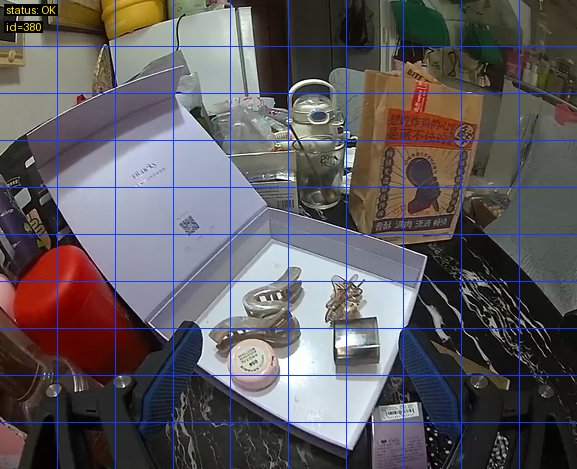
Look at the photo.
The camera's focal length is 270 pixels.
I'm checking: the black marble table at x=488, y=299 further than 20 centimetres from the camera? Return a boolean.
true

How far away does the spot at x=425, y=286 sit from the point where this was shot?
31 centimetres

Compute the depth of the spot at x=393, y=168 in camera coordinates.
30 centimetres

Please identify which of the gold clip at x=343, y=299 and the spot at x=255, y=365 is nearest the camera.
the spot at x=255, y=365

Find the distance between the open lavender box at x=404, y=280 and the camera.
31 centimetres

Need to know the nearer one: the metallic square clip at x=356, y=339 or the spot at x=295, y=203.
the metallic square clip at x=356, y=339

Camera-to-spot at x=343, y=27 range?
169 centimetres

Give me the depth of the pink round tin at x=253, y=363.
23 centimetres

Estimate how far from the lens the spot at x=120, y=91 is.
24 centimetres

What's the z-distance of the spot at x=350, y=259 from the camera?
34 centimetres

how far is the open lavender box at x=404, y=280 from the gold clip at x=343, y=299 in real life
9 centimetres

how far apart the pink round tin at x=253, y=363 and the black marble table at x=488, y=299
31 centimetres

